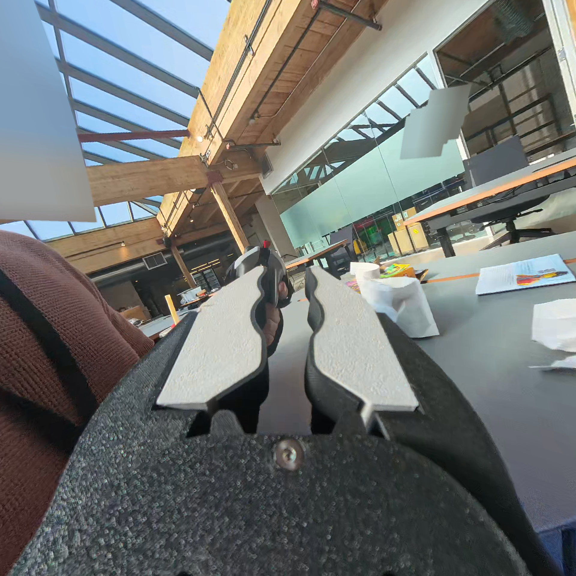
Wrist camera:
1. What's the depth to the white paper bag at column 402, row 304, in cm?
33.8
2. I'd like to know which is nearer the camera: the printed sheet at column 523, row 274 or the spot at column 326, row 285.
spot at column 326, row 285
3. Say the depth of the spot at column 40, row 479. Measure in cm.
17.7
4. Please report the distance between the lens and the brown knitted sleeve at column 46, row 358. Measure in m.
0.220
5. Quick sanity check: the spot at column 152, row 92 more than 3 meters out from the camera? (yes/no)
yes
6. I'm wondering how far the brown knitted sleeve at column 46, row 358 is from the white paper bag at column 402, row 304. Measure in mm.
399
